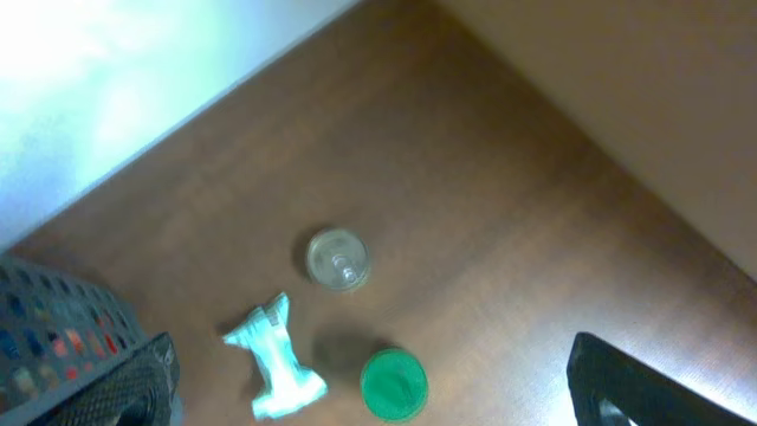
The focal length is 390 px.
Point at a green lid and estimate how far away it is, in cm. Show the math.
Pixel: (393, 380)
Edge pixels: (361, 385), (427, 385)
Size in the image = 427 - 361 = 66 px
True size: about 6.4 cm
Distance = focal length * true size / size in the image = 390 * 6.4 / 66 = 37.8 cm
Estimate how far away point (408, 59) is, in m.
0.577
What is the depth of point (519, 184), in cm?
51.3
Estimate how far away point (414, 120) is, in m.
0.547
